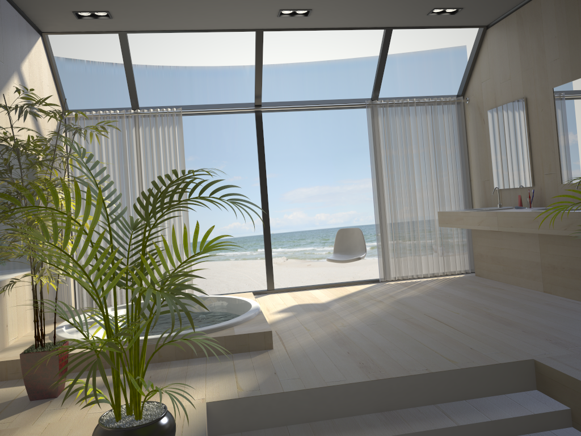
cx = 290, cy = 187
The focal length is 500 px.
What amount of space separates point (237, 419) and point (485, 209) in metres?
3.36

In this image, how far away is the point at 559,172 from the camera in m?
4.50

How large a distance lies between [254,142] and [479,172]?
425 inches

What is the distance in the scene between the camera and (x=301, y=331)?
12.6 feet

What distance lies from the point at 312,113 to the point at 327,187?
2.42 m

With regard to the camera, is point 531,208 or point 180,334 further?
point 531,208

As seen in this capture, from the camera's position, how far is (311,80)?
16.2 metres

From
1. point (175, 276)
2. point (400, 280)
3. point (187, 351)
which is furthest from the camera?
point (400, 280)

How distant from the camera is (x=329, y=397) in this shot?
2.64 m

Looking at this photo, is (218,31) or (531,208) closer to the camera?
(531,208)

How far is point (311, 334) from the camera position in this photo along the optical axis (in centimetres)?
374

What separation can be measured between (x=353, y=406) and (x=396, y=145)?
3646mm

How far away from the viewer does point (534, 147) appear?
482 cm

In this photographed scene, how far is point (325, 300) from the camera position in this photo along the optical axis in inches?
197

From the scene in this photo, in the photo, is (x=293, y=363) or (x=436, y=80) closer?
(x=293, y=363)

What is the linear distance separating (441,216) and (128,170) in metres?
3.48

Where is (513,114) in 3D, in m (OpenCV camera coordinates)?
(2.25, -0.74, 5.08)

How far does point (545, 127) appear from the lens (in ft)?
15.2

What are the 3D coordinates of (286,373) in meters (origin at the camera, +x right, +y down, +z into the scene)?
(-0.02, 1.07, 2.90)

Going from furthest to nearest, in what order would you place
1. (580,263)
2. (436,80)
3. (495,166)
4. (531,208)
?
(436,80) → (495,166) → (531,208) → (580,263)

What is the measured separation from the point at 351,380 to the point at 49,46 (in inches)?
164

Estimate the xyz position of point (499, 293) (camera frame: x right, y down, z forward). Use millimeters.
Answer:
(1954, 992, 4706)

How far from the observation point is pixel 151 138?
17.7ft
